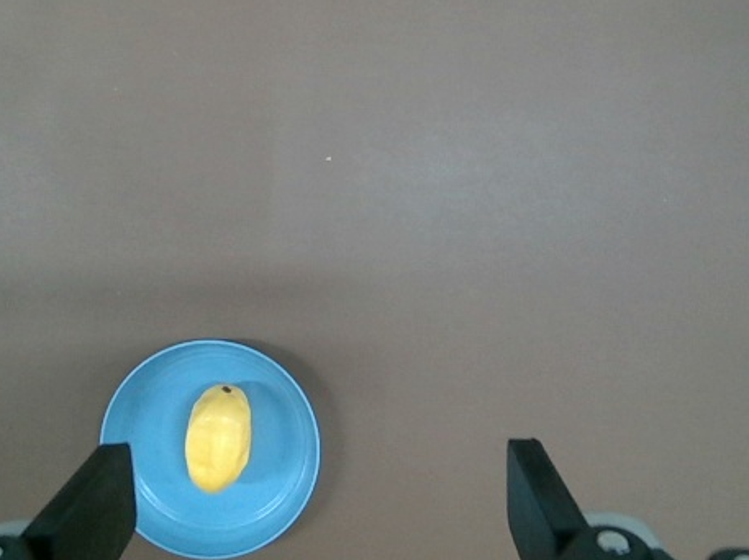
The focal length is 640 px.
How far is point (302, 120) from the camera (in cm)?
58.9
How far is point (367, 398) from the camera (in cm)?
58.8
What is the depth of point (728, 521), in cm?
58.5
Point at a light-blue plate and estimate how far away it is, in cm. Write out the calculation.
Position in the image: (186, 521)
Edge pixels: (176, 346), (255, 549)
Apparent span = √((255 - 176)² + (549 - 346)²) = 218 px
Actual span ≈ 19.6 cm
Depth = focal length · actual span / apparent span = 640 · 19.6 / 218 = 57.5 cm
